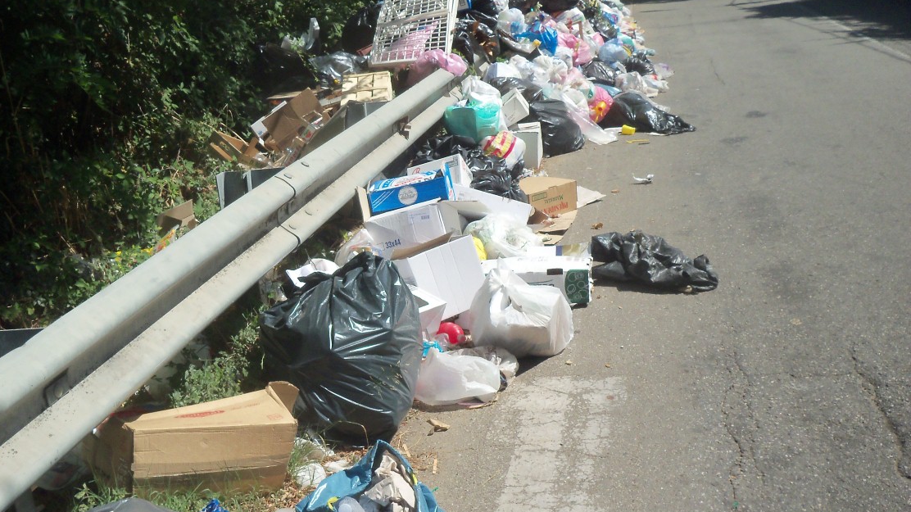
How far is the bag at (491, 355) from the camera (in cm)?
389.0
